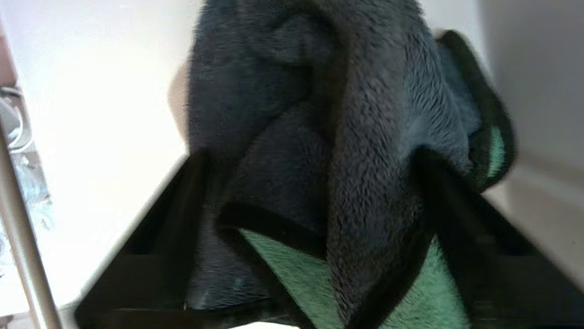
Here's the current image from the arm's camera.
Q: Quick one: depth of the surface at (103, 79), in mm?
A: about 159 millimeters
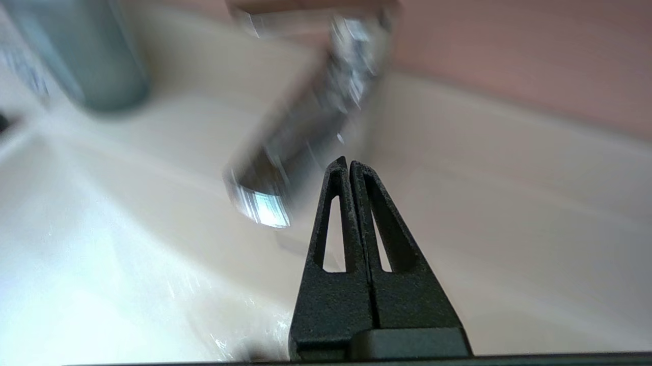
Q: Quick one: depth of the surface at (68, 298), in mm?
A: about 309 millimeters
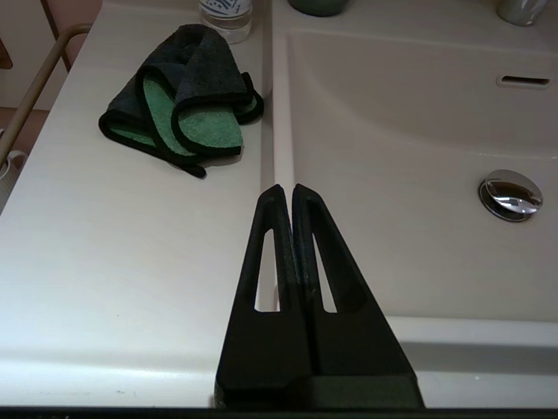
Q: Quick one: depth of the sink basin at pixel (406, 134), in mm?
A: about 498 millimeters
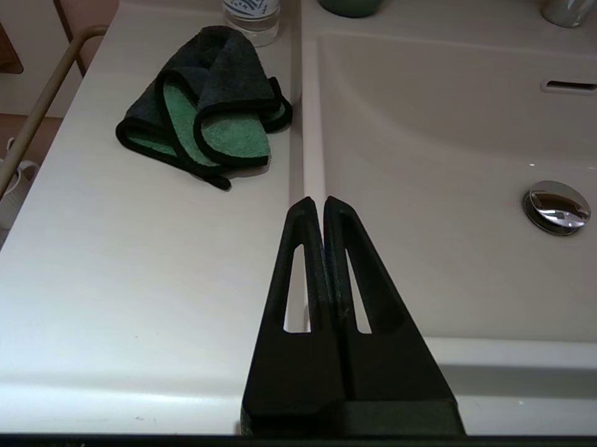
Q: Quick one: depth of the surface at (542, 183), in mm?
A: about 465 millimeters
